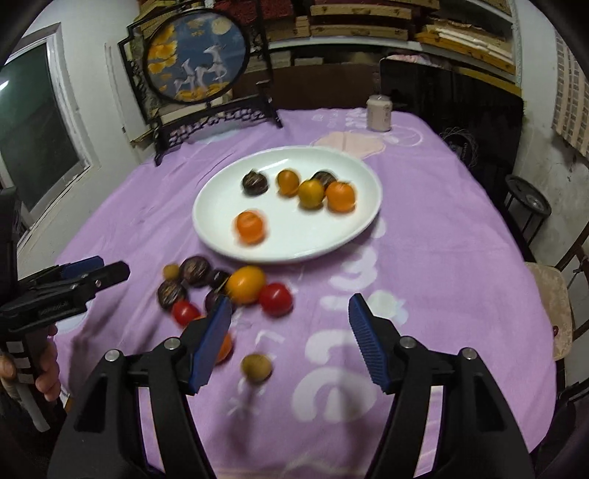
Depth reading at the surface at 389,73, in meters? Number only. 0.83
Depth reading at the surface at 143,362, in meters? Number only. 0.06
Depth reading at the surface at 155,317, in meters? Number only. 0.21
Depth reading at the surface at 109,196, in meters? Number only. 0.47
Depth reading at the surface at 265,320, in meters? Number only. 0.21
Depth reading at the surface at 304,420, in meters? Number only. 0.14
What's the camera's distance to the surface at 186,299, in meters? Number only. 0.22
what is distance between the surface at 389,73 and the surface at 265,320
(in meters) Number only. 1.22
